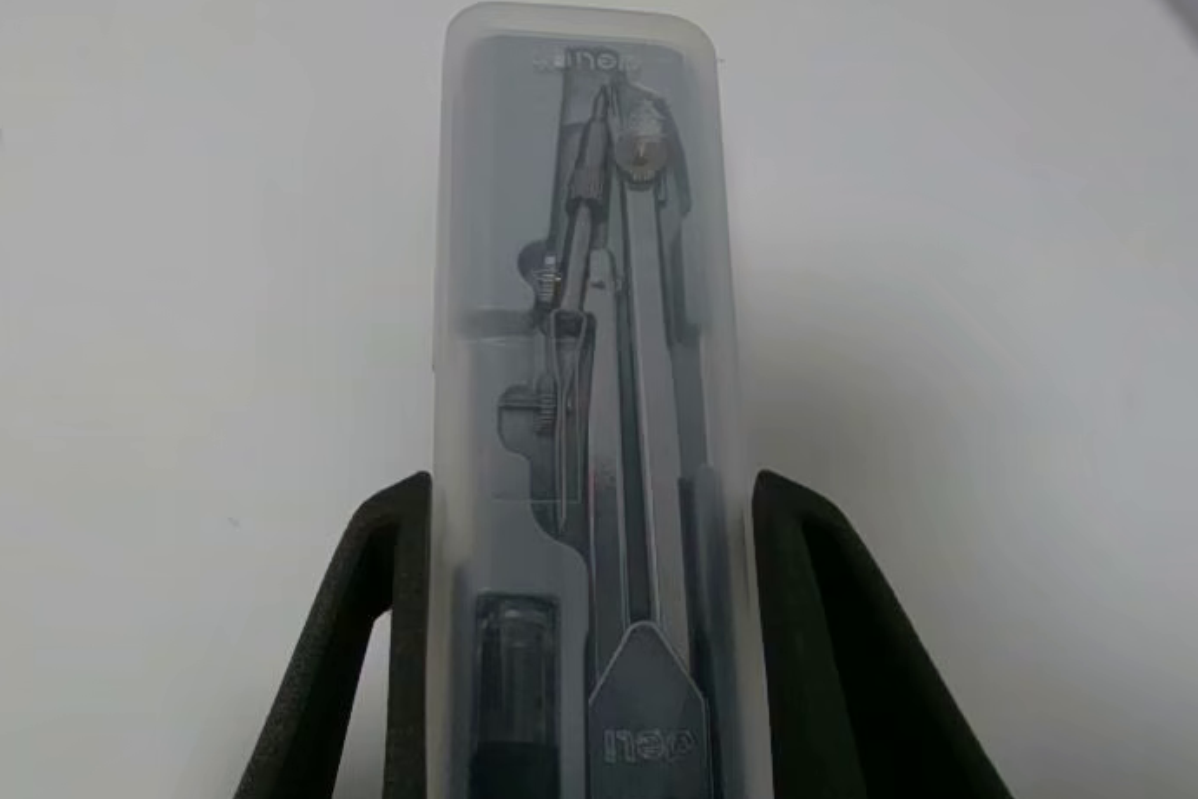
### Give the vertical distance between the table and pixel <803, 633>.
0.058 meters.

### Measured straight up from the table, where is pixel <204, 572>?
0.000 meters.

